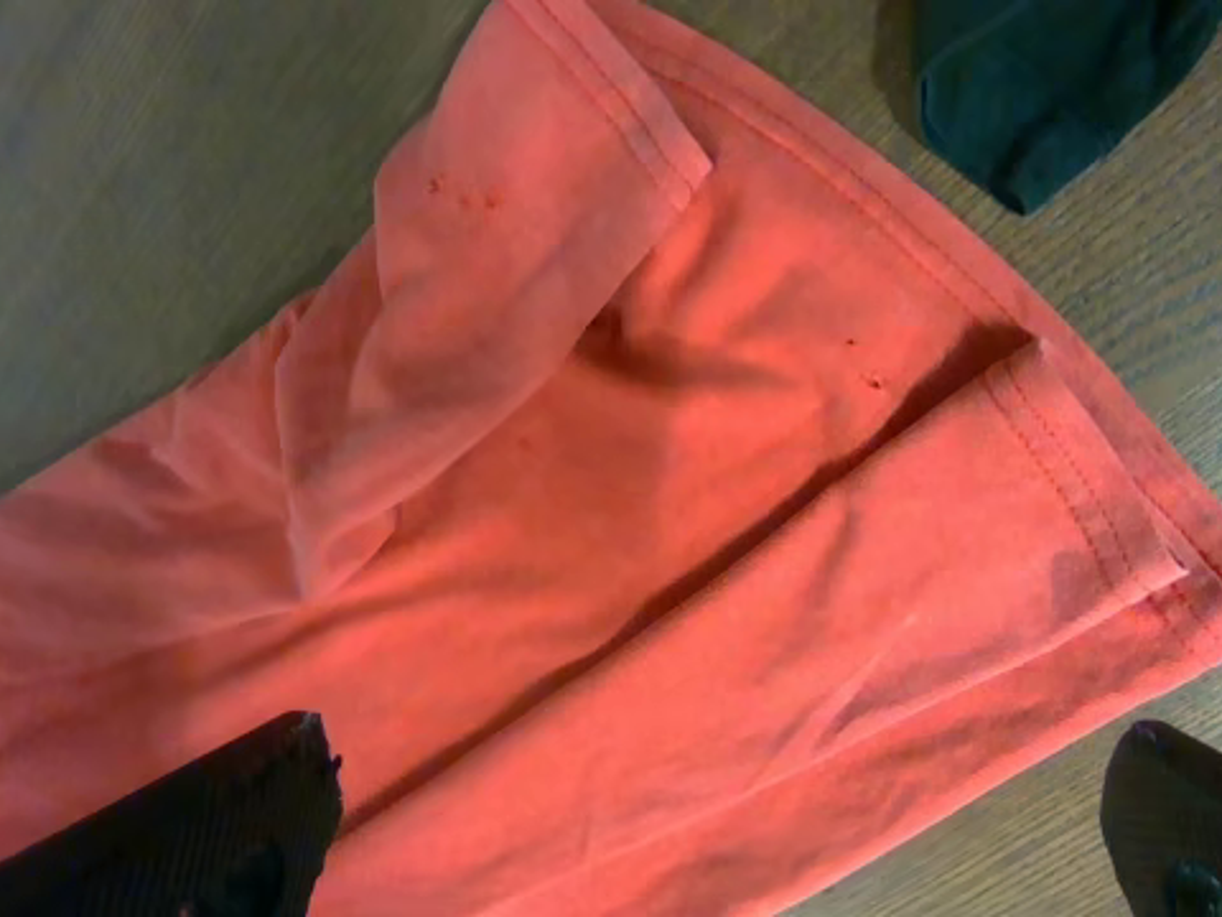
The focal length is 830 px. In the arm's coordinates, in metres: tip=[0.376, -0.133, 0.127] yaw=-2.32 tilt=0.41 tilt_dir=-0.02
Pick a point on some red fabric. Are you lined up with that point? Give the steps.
Red fabric: at (668, 500)
Going straight down, the gripper lands at: (858, 530)
Error right in the image ≈ -0.054 m
Error up in the image ≈ 0.004 m
Image right, in the arm's axes = (cos(yaw), sin(yaw)) = (cos(-2.32), sin(-2.32)) = (-0.681, -0.732)
Image up, in the arm's axes = (-sin(yaw), cos(yaw)) = (0.732, -0.681)
Move = error right × image right + error up × image up = -0.054 × (-0.681, -0.732) + 0.004 × (0.732, -0.681) = (0.040, 0.037) m
Goal = tip + move = (0.376, -0.133) + (0.040, 0.037) = (0.416, -0.096) m
Distance to move = √(0.040² + 0.037²) = 0.054 m
Lined up (within 0.02 m)? 0.054 ≥ 0.02, so no
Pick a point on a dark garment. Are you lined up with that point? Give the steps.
Dark garment: at (1042, 72)
Going straight down, the gripper lands at: (858, 530)
Error right in the image ≈ 0.039 m
Error up in the image ≈ 0.112 m
Image right, in the arm's axes = (cos(yaw), sin(yaw)) = (cos(-2.32), sin(-2.32)) = (-0.681, -0.732)
Image up, in the arm's axes = (-sin(yaw), cos(yaw)) = (0.732, -0.681)
Move = error right × image right + error up × image up = 0.039 × (-0.681, -0.732) + 0.112 × (0.732, -0.681) = (0.055, -0.105) m
Goal = tip + move = (0.376, -0.133) + (0.055, -0.105) = (0.431, -0.238) m
Distance to move = √(0.055² + (-0.105)²) = 0.119 m
Lined up (within 0.02 m)? 0.119 ≥ 0.02, so no
